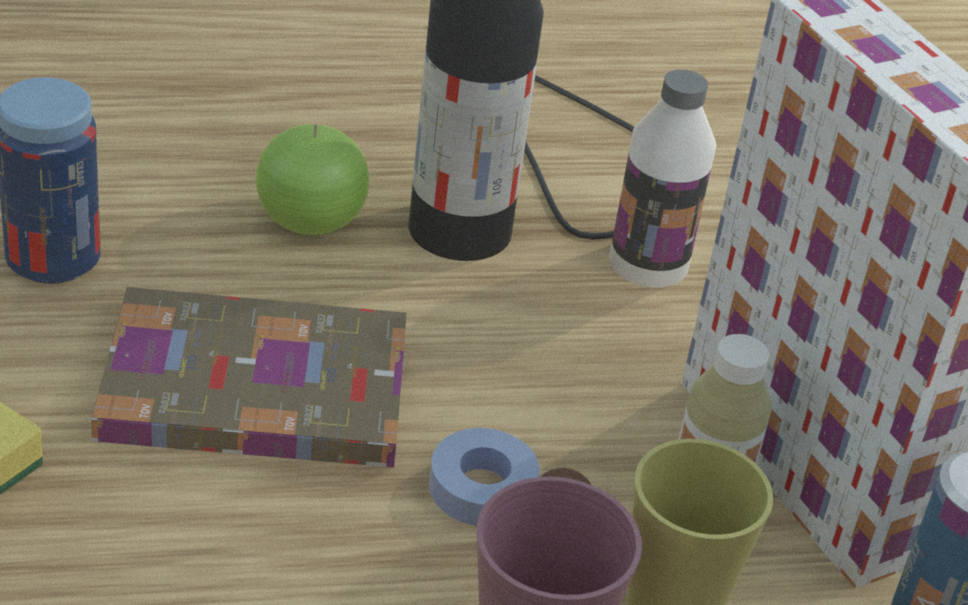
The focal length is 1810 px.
What's the camera depth reading for pixel (135, 135)?
A) 51.8 cm
B) 84.1 cm
C) 136.6 cm
-> C) 136.6 cm
From where the camera stands, is the bottle at pixel (665, 185) or the cup at pixel (699, 504) closer?
A) the bottle
B) the cup
-> B) the cup
What's the depth of the book at pixel (252, 378) in this frame?
A) 531.1 cm
B) 53.0 cm
C) 246.3 cm
D) 114.2 cm
-> D) 114.2 cm
